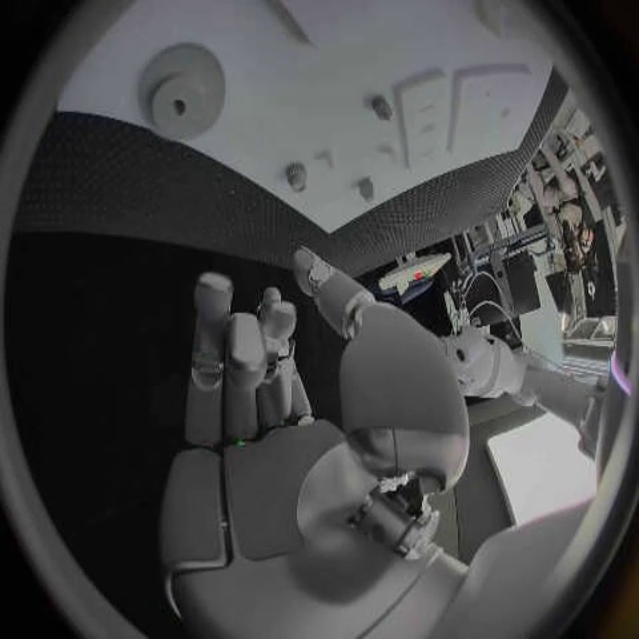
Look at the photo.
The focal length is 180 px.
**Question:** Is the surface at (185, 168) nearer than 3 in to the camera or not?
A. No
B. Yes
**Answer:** A.

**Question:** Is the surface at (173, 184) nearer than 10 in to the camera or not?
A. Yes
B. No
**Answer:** A.

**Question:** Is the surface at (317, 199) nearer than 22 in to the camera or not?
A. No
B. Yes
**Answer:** B.

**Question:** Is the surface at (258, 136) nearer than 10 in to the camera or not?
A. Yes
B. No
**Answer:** A.

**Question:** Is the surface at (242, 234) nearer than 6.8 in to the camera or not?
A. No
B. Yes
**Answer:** A.

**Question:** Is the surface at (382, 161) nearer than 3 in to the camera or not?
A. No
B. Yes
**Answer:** A.

